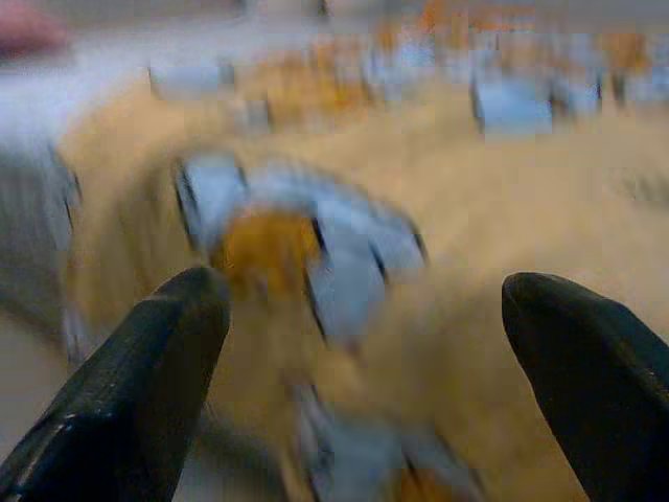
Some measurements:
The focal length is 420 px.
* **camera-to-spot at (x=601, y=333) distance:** 0.070 m
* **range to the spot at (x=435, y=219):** 0.365 m
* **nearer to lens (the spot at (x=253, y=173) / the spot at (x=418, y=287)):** The spot at (x=418, y=287)
